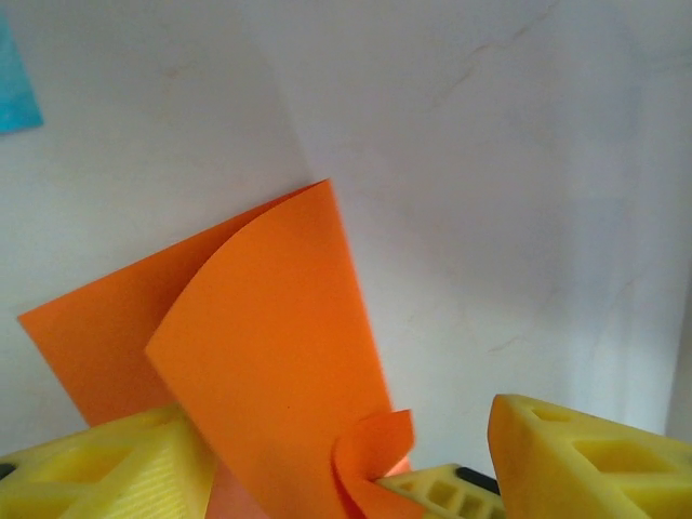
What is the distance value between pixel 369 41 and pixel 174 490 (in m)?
0.160

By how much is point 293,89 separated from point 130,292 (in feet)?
0.275

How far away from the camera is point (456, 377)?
8.84 inches

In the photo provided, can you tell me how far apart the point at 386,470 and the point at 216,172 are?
148 millimetres

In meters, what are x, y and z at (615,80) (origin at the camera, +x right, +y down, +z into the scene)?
(0.212, -0.140, 0.331)

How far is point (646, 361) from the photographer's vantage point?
1.520 feet

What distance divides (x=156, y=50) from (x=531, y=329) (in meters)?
0.256

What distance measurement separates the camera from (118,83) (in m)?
0.111

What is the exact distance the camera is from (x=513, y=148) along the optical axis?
0.787ft

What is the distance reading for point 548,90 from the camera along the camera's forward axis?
262mm

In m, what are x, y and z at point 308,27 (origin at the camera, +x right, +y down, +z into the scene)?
(-0.013, -0.080, 0.146)

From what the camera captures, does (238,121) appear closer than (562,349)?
Yes

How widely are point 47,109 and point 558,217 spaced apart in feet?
0.931

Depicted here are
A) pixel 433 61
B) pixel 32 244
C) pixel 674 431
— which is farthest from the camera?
pixel 674 431

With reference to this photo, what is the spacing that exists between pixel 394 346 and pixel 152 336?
106mm

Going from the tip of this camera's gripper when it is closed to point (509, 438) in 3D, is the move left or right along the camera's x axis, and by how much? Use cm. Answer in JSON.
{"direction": "right", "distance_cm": 3.0}

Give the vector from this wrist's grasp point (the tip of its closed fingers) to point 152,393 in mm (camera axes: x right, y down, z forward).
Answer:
(-58, 4, 29)

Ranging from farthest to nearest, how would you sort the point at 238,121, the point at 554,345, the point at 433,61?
the point at 554,345, the point at 433,61, the point at 238,121

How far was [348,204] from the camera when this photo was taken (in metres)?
0.165

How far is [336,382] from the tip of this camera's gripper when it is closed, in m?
0.075

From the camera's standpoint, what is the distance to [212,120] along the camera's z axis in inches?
5.03

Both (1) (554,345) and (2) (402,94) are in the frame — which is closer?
(2) (402,94)

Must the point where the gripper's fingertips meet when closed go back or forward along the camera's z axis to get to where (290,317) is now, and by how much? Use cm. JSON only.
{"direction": "forward", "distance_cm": 5.6}

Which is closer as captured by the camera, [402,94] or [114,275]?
[114,275]

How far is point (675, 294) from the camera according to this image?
52.3 cm

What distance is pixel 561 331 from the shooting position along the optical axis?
1.007 ft

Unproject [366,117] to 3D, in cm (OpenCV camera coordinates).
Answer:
(0.8, -5.6, 16.7)
